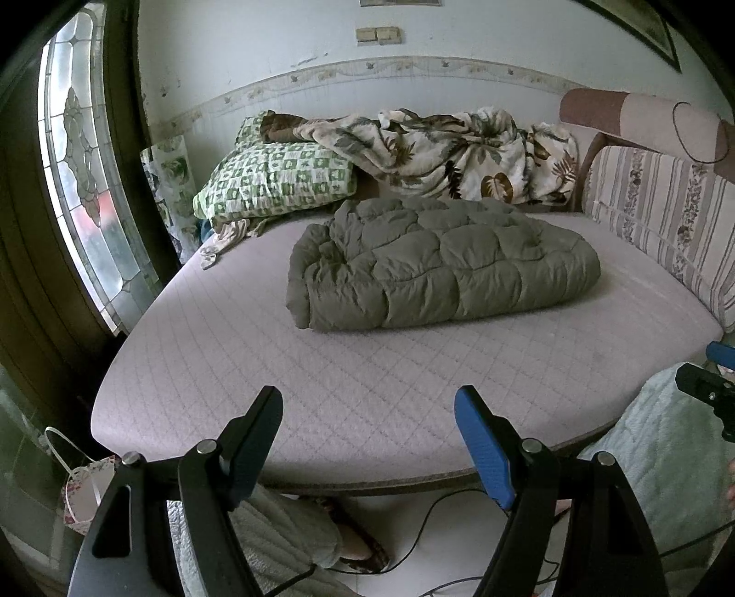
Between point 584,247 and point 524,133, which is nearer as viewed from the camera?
point 584,247

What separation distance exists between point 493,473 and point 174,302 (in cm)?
70.1

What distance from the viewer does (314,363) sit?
14.51 inches

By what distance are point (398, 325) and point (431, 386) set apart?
100 mm

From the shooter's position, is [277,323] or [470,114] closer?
[277,323]

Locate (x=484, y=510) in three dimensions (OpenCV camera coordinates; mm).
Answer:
(269, 444, 489)

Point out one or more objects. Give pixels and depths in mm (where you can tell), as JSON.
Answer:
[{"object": "green-checked pillow", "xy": [276, 179], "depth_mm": 724}, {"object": "leaded-glass window", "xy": [83, 175]}, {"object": "leaf-print blanket", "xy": [450, 152], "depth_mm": 763}, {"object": "pink quilted mattress", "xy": [257, 368], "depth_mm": 372}]

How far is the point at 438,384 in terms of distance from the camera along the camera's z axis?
321mm

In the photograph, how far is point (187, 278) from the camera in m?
0.65

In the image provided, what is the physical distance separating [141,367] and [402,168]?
2.774 ft

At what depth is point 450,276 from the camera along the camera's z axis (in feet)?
1.15

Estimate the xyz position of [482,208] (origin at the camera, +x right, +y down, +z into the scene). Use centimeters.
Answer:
(23.7, -21.9, 51.1)

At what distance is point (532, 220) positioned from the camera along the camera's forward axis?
48.5 cm

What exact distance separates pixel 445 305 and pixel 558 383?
0.612 feet

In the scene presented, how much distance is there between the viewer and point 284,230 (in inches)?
31.36

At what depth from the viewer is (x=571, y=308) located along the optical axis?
39.2cm

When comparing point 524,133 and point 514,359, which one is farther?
point 524,133

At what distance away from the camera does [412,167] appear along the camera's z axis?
30.37 inches
